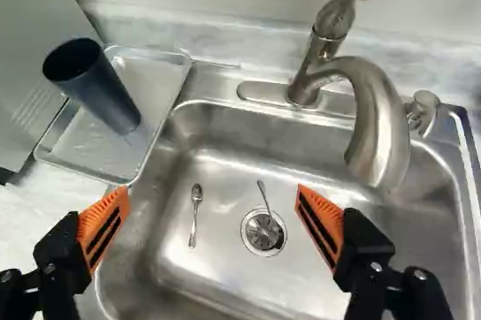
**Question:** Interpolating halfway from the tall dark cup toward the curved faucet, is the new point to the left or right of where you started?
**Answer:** right

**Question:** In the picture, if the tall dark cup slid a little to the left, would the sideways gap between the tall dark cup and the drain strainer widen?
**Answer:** yes

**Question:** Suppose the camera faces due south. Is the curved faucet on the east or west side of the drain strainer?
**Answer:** west

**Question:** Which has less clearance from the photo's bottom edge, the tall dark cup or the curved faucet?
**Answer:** the curved faucet

